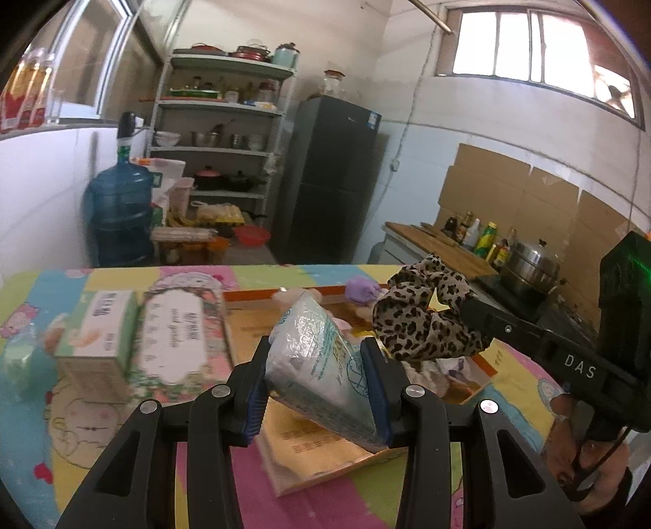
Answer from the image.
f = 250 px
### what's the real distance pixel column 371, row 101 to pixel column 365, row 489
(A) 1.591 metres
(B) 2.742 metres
(B)

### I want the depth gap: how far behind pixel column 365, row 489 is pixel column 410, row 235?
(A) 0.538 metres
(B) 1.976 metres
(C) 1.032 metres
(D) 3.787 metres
(C)

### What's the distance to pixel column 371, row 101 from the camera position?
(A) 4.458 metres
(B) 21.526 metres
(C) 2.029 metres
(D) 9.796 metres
(C)

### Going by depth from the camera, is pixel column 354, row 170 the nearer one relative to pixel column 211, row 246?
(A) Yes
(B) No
(B)

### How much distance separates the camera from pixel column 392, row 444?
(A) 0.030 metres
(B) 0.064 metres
(B)

